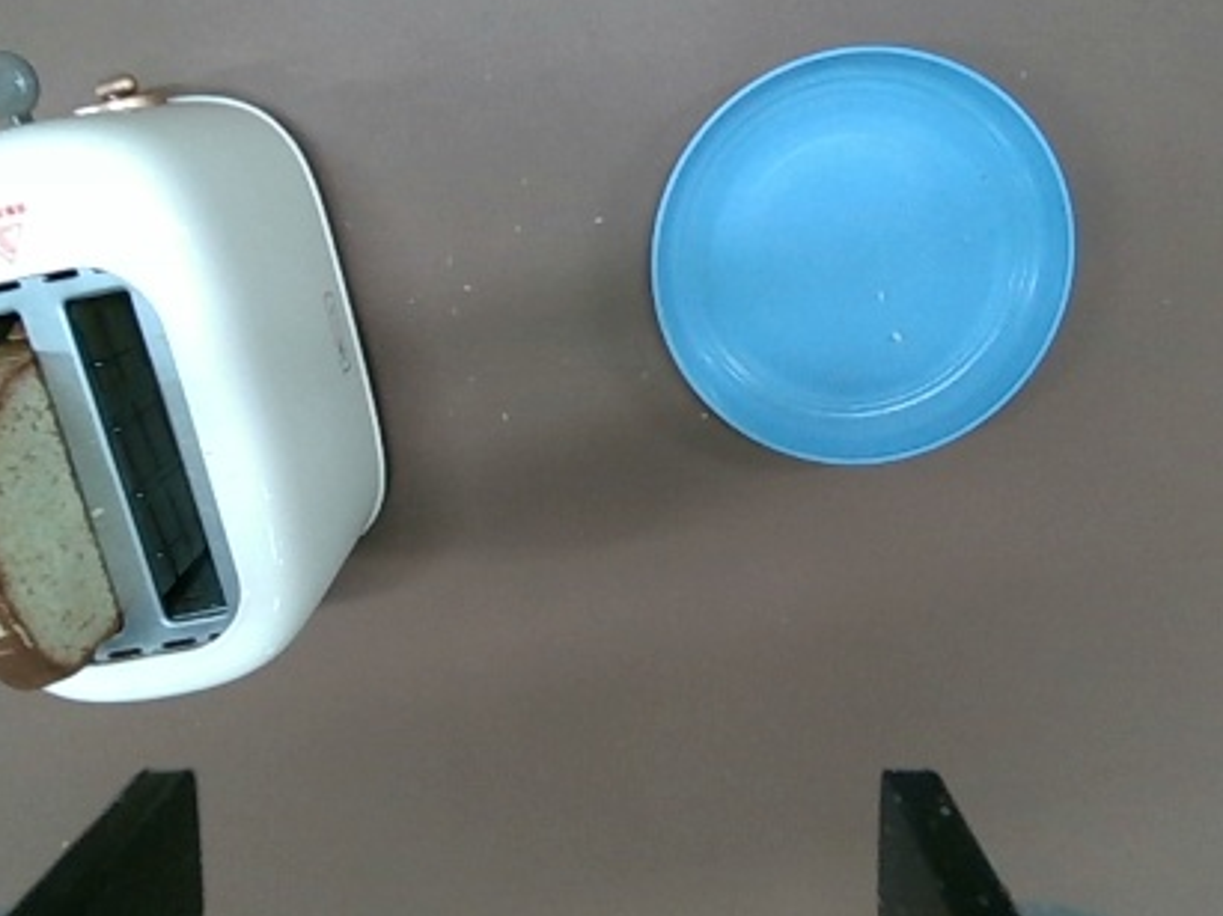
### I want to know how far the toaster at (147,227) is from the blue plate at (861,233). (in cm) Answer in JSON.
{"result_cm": 31.9}

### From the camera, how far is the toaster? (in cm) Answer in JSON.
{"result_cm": 40.1}

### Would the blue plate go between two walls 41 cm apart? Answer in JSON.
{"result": true}

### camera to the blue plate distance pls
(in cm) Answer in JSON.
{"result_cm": 55.1}

